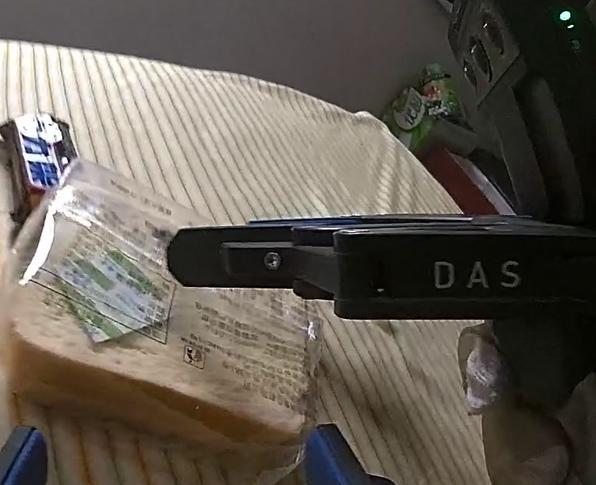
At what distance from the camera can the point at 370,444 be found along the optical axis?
198 millimetres

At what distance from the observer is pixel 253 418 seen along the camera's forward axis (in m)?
0.14

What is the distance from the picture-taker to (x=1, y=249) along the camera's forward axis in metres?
0.16

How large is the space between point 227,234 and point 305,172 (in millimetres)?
211

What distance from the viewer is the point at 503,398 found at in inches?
5.63

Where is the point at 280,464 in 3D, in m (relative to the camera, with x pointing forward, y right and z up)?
(0.164, -0.004, -0.081)

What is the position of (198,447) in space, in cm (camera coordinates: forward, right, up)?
(15.3, -3.3, -7.1)

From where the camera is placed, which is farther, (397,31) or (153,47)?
(397,31)

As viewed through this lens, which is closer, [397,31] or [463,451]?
[463,451]

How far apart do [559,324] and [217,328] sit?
111mm

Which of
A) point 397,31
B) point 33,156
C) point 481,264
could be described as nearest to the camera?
point 481,264

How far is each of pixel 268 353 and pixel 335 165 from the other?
9.81 inches

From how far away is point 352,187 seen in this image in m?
0.37

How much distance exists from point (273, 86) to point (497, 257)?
358 mm

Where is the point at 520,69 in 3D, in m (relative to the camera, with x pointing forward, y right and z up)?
(0.120, 0.065, 0.049)

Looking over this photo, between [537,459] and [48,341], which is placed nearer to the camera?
[48,341]

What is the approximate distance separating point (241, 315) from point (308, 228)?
0.159 ft

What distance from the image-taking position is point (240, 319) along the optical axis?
0.531 ft

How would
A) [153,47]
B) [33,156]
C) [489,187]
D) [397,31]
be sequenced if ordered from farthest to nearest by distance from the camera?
[489,187], [397,31], [153,47], [33,156]

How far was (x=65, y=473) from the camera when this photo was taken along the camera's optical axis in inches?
4.72

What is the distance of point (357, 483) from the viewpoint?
3.48 inches

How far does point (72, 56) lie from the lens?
0.30m
